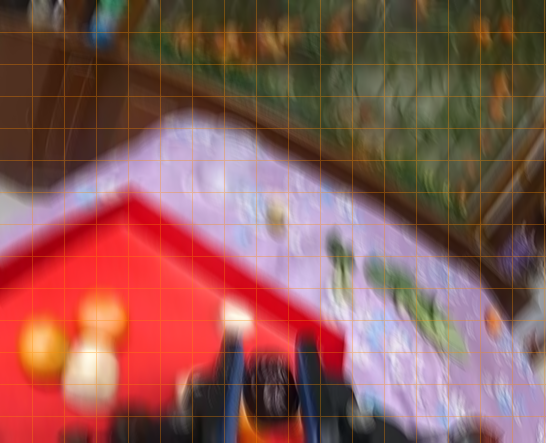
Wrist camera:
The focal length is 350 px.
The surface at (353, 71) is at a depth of 131.4 centimeters.
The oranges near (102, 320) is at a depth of 18.0 centimeters.
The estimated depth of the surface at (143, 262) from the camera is 27.3 centimeters.
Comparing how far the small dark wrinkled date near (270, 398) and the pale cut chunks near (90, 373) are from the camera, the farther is the pale cut chunks.
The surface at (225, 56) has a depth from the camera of 126.4 centimeters.
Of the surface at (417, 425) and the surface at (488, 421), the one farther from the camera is the surface at (488, 421).
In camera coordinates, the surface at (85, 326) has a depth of 17.4 centimeters.
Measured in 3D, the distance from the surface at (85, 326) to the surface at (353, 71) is 139.3 centimeters.
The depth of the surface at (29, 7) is 102.5 centimeters.
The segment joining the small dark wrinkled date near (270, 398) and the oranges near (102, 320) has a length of 12.9 centimeters.
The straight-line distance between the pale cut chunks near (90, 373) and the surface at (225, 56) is 133.7 centimeters.
